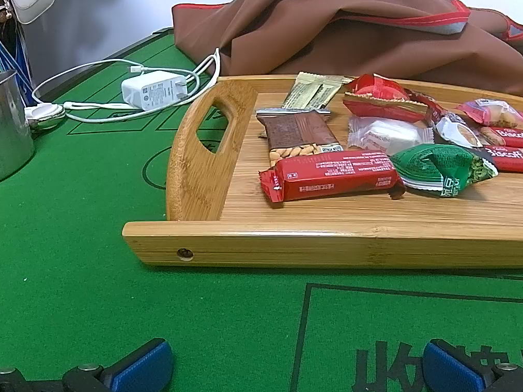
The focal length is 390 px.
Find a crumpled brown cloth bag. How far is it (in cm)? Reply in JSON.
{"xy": [354, 29], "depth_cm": 33.9}
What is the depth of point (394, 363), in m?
0.154
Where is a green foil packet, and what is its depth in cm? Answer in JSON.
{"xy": [442, 174], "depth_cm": 21.6}
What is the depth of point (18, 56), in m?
0.533
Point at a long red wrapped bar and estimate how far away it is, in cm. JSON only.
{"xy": [334, 176], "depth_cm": 21.5}
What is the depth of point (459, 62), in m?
0.342
